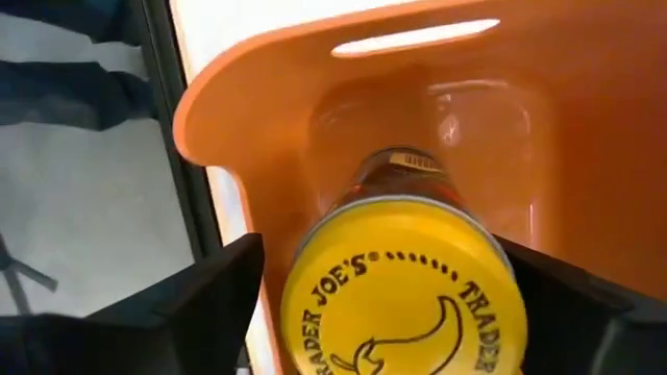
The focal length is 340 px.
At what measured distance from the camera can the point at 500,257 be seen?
0.066 metres

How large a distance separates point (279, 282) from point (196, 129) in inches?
2.95

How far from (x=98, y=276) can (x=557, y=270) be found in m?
1.455

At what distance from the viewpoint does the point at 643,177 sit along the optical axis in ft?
0.344

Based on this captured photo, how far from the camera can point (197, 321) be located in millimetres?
67

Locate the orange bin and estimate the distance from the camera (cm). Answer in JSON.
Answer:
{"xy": [584, 124], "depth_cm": 13.1}

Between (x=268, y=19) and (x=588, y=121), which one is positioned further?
(x=268, y=19)

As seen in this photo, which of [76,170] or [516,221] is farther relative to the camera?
[76,170]

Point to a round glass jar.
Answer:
(401, 286)

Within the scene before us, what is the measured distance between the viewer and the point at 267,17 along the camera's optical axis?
16.8 centimetres

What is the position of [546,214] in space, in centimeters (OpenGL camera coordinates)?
(9.8, -1.2, -15.8)

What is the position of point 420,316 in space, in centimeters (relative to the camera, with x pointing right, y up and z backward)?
(1.6, -2.5, -6.6)

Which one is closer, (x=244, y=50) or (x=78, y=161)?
(x=244, y=50)

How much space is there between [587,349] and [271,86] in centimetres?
11.0

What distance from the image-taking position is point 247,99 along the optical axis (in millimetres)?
112

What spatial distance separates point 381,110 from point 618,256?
0.109m

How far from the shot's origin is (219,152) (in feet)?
0.380

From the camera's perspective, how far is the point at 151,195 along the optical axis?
1043 mm

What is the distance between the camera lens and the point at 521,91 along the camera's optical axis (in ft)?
0.487
